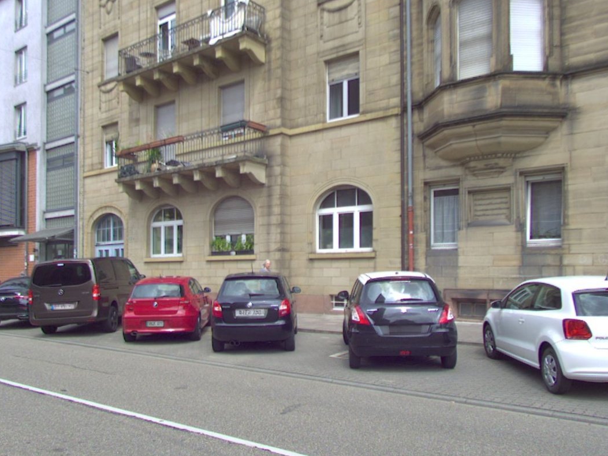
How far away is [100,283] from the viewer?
1346 centimetres

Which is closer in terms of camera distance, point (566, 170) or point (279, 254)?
point (566, 170)

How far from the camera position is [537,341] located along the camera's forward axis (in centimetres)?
823

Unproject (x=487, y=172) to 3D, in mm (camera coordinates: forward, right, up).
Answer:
(14171, 4271, 1262)

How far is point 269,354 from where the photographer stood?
10.8 meters

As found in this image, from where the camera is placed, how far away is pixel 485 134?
1352 centimetres

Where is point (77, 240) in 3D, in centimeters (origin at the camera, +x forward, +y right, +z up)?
(2429, -989, -50)

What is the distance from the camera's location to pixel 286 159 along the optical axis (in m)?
17.6

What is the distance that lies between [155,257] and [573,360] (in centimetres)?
1628

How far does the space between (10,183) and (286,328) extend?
26.1m

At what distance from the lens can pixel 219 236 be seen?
750 inches

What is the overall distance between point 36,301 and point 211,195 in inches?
285

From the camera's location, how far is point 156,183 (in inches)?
762

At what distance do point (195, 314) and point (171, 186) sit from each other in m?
8.45

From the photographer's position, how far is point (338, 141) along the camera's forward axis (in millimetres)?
16734

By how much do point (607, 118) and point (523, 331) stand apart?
6352 millimetres

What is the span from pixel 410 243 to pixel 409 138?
8.73 ft

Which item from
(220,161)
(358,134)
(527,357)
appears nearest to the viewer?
(527,357)

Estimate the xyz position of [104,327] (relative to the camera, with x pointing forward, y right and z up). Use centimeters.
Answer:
(1396, -501, -242)

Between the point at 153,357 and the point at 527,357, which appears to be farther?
the point at 153,357

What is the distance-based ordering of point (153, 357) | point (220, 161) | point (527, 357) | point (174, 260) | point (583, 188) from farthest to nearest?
point (174, 260)
point (220, 161)
point (583, 188)
point (153, 357)
point (527, 357)

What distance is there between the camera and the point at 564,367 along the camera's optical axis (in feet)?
24.3

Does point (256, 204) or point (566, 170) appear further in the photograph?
point (256, 204)
